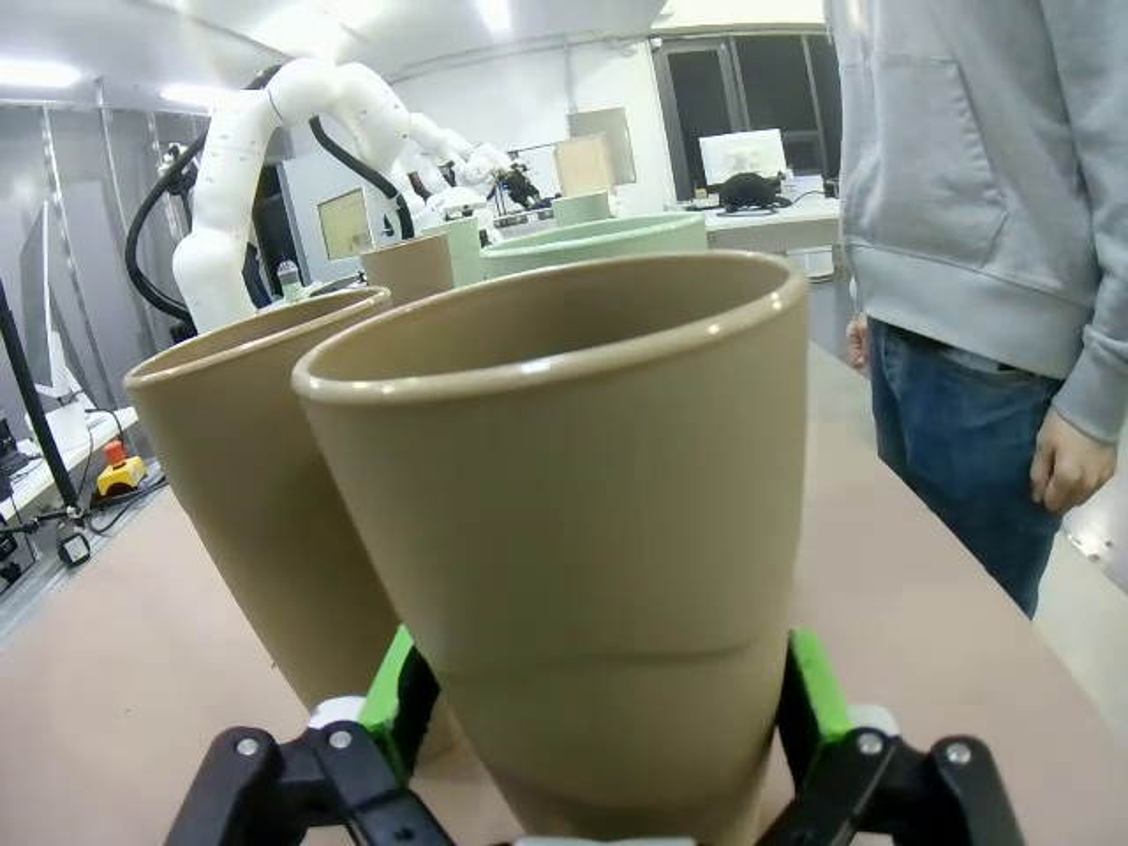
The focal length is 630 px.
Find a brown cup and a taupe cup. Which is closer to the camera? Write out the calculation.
Brown cup: pixel (413, 268), depth ≈ 55.9 cm
Taupe cup: pixel (561, 448), depth ≈ 6.3 cm
Depths: 6.3 < 55.9
Answer: taupe cup
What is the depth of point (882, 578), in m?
0.262
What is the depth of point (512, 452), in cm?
6.3
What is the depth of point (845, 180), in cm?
60.2
